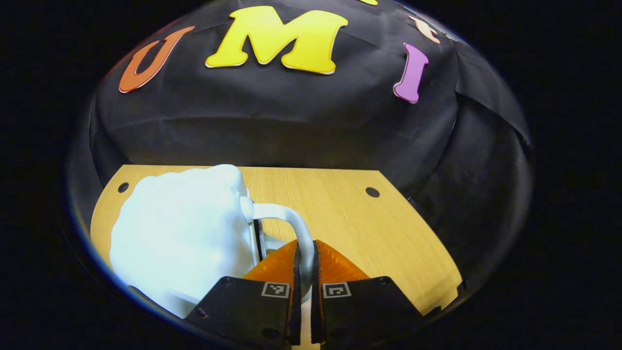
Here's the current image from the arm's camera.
Prompt: Need depth of point (390, 121) from the camera.
[A] 244 mm
[B] 1851 mm
[C] 479 mm
[D] 942 mm
Response: [C] 479 mm

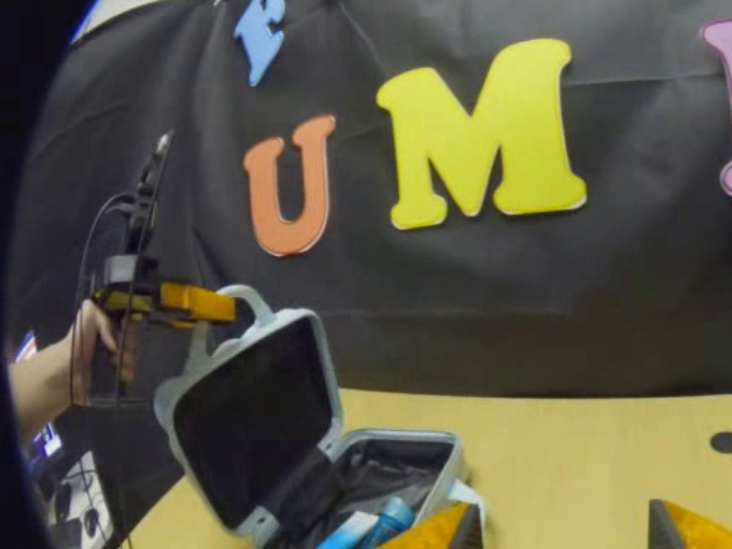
Prompt: Need depth of the yellow wooden table @ (592, 473) from the camera.
[A] 297 mm
[B] 576 mm
Response: [B] 576 mm

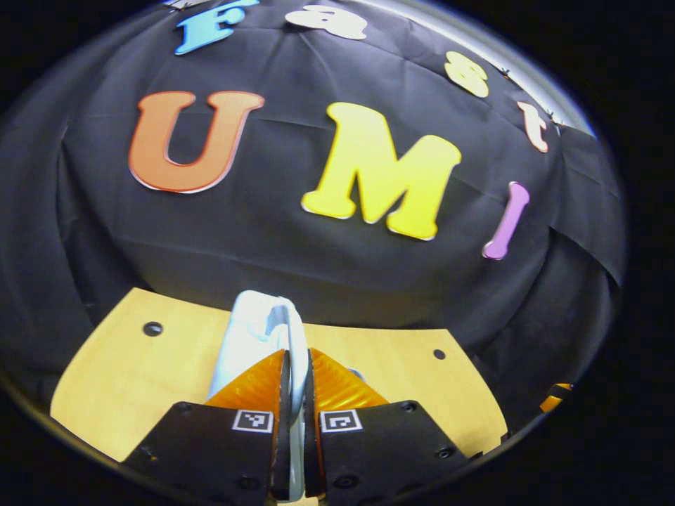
Prompt: Need depth of point (338, 275) from the camera.
[A] 232 mm
[B] 542 mm
[C] 354 mm
Response: [B] 542 mm

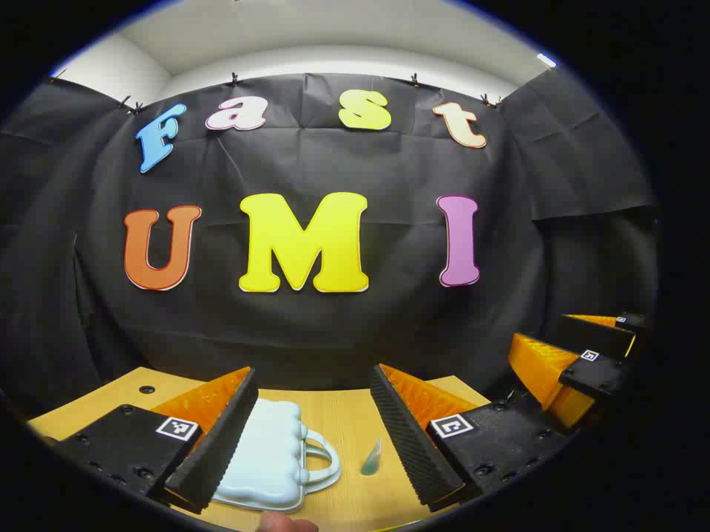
Prompt: Need depth of the wooden table @ (350, 428) from the camera.
[A] 887 mm
[B] 421 mm
Response: [B] 421 mm

